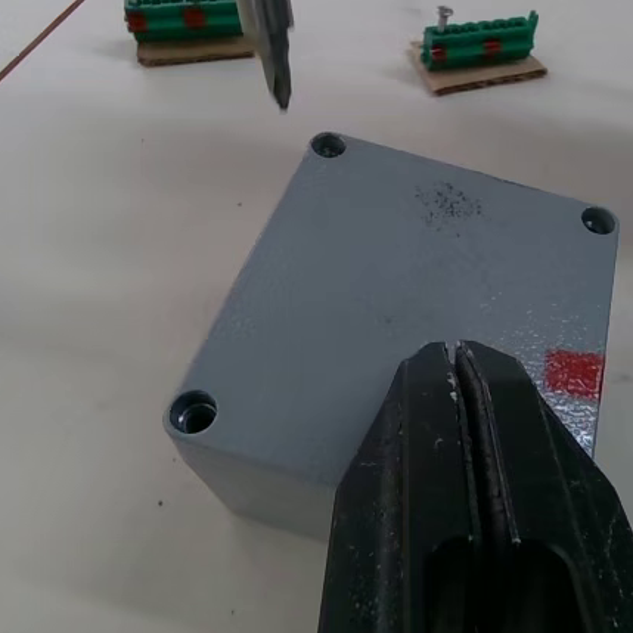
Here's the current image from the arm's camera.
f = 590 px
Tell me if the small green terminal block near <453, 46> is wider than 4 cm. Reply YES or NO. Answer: NO
